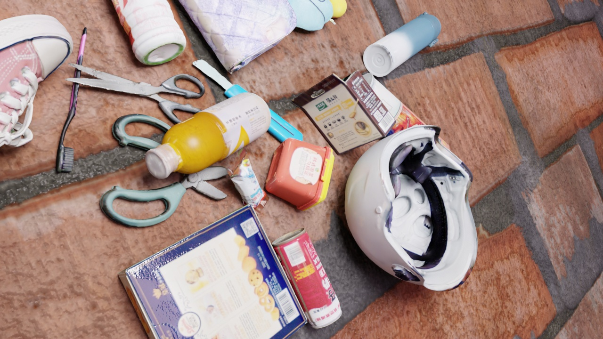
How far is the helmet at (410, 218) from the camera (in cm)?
69.2
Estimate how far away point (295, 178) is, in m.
0.596
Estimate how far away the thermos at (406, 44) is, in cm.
86.7
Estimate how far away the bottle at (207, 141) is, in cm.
55.8
